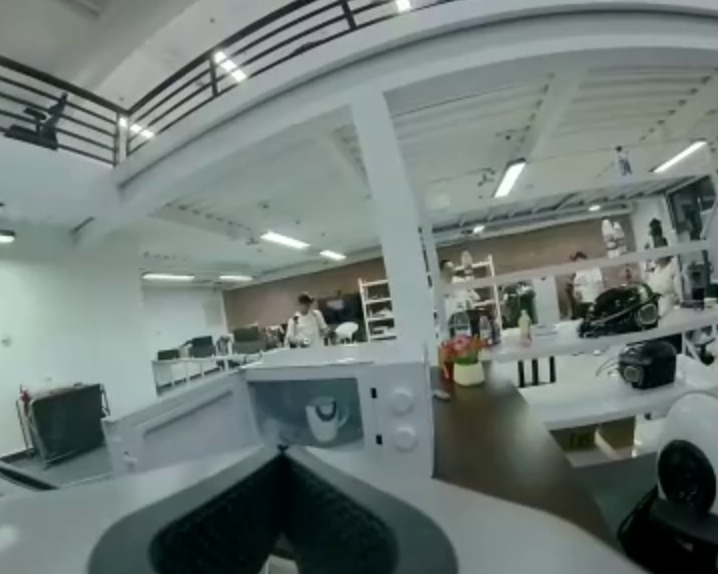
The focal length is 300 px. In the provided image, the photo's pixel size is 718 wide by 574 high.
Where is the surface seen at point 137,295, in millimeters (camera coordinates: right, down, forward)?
(-3037, 76, 3446)

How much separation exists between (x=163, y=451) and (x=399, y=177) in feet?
5.216

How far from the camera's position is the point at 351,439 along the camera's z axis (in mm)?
659

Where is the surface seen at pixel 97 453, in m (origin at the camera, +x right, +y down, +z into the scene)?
(-2.416, 1.595, 1.927)

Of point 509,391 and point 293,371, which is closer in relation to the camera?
point 293,371

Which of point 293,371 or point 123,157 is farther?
point 123,157

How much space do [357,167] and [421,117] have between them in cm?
76.9

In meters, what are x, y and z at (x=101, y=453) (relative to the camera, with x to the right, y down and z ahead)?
(-2.379, 1.595, 1.947)

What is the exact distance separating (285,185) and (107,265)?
2.567 meters

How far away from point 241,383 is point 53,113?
3.461m

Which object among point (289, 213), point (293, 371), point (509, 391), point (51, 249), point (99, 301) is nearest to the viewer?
point (293, 371)

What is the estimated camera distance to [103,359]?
2.746 metres

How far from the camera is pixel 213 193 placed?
2934 millimetres

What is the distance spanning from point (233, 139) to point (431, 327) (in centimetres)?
177.7

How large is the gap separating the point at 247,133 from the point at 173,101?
144.2cm

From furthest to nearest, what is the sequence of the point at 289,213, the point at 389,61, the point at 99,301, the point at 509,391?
the point at 289,213 → the point at 99,301 → the point at 389,61 → the point at 509,391

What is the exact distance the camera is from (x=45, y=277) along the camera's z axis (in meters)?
2.218

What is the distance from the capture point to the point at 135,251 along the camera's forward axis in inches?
139.02

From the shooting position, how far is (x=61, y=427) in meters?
1.755

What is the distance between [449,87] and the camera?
168.1 cm

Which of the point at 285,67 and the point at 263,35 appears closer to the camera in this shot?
the point at 285,67

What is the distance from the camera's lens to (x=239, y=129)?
187.1 cm

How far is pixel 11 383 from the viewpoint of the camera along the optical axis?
1.639 metres
